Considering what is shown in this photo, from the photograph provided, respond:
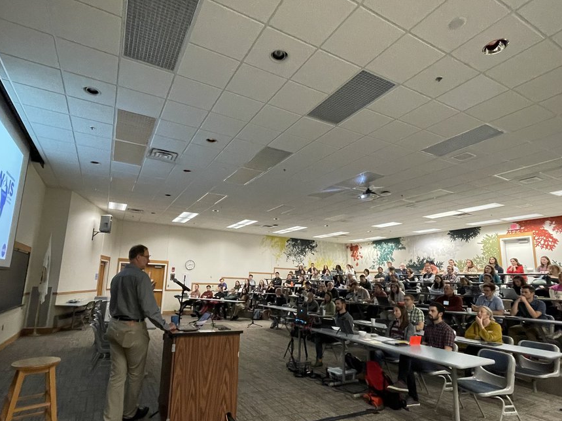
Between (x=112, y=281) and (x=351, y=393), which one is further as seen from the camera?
(x=351, y=393)

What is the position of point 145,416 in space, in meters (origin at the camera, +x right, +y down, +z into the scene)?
(-1.42, 2.16, 3.05)

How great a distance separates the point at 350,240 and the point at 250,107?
13.8 m

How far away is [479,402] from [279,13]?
507 cm

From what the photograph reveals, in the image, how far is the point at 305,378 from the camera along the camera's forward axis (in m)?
4.62

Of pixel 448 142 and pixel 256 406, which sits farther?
pixel 448 142

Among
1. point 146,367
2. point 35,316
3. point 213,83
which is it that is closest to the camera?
point 213,83

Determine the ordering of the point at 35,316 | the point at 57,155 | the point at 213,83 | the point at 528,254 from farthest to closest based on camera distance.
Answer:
the point at 528,254 > the point at 35,316 > the point at 57,155 > the point at 213,83

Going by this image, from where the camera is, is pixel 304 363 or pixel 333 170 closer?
pixel 304 363

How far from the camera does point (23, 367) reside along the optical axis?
221cm

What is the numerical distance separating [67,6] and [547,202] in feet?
35.6

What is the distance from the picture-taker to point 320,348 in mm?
5342

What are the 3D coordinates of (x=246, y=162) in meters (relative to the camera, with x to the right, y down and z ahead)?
(-0.67, -0.91, 6.00)

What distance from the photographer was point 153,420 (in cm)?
301

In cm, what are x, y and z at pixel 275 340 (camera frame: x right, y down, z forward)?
(-14, 333, 759)

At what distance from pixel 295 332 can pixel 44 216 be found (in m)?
6.99

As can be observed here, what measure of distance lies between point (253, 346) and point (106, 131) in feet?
17.1

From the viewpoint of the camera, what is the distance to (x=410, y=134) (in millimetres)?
4846

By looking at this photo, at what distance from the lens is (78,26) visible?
2896 mm

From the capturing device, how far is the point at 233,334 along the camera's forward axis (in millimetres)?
3004

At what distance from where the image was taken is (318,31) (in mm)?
2923

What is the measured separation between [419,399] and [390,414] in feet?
2.26

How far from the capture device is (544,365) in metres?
3.96
